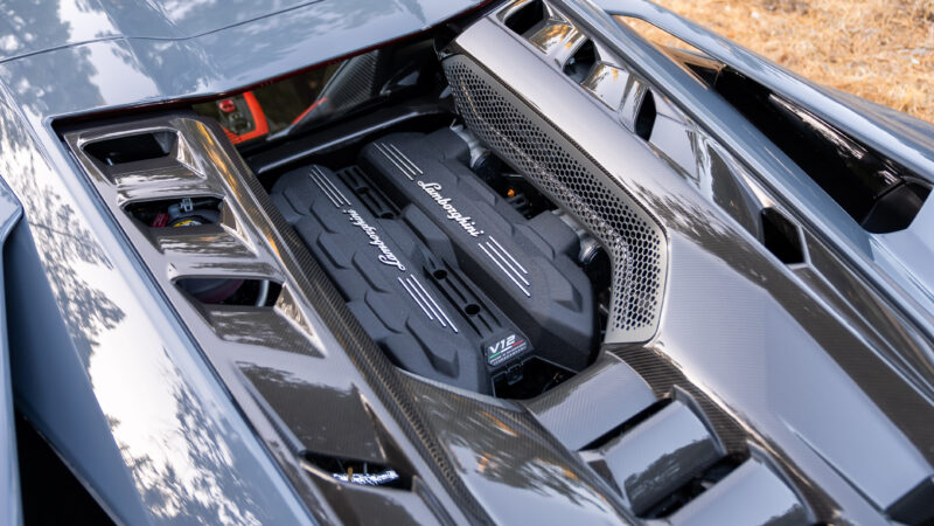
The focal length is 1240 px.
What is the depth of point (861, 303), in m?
2.287
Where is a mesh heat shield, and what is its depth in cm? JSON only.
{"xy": [572, 193], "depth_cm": 255.1}
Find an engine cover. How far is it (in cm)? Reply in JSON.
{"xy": [443, 263], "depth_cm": 254.5}
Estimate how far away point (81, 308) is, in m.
2.122
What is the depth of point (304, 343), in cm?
211.6
